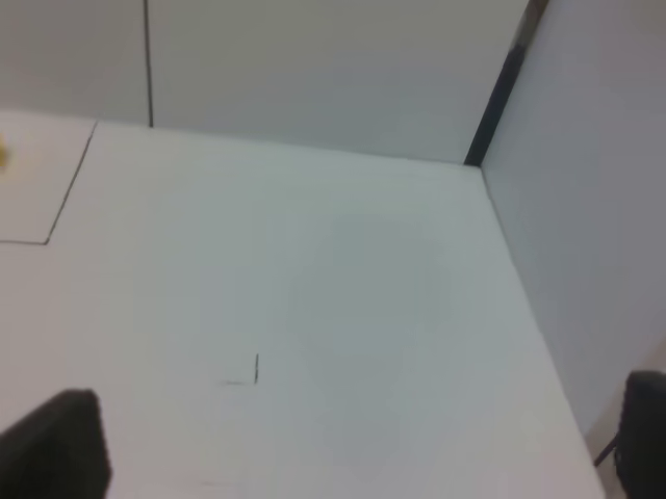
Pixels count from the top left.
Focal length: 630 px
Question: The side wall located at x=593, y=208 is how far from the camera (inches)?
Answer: 22.1

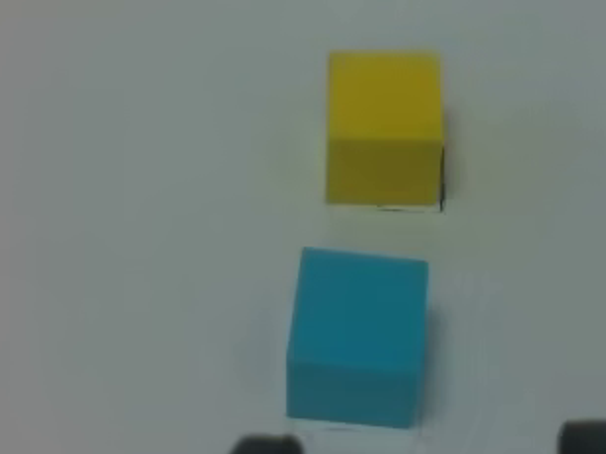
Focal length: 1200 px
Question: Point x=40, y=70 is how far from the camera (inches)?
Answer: 18.6

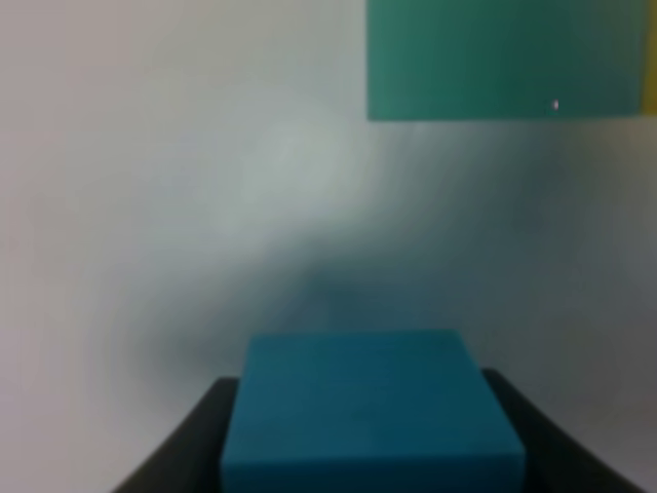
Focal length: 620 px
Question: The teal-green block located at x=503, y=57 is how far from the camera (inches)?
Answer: 5.2

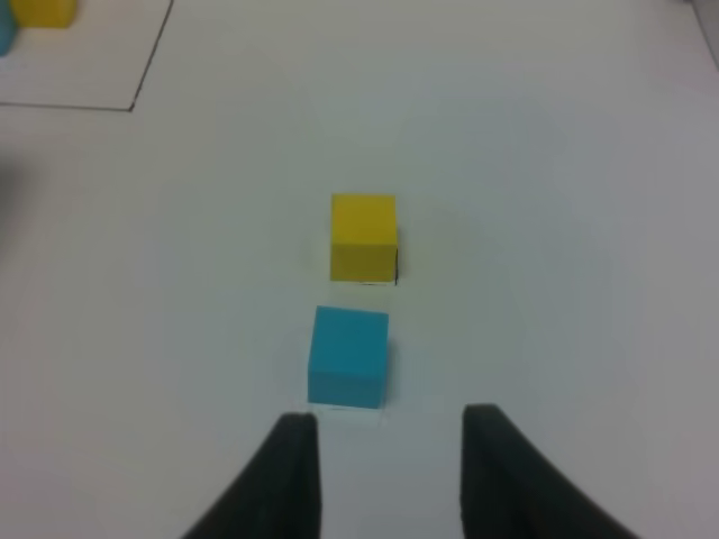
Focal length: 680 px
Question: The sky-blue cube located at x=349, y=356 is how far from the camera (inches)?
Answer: 14.4

